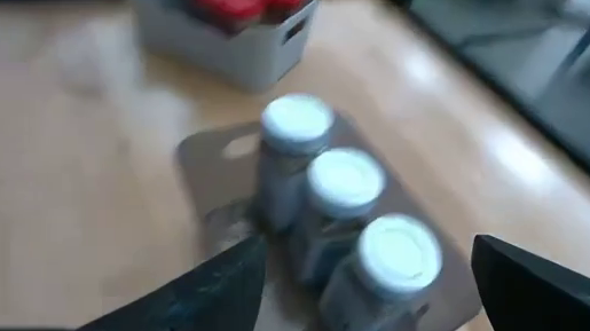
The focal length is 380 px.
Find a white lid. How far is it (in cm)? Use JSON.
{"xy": [346, 180], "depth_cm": 22.4}
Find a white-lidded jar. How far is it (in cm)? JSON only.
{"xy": [384, 275], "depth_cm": 19.0}
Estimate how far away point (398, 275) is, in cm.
19.1
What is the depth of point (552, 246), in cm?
38.1
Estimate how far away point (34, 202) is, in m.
0.29
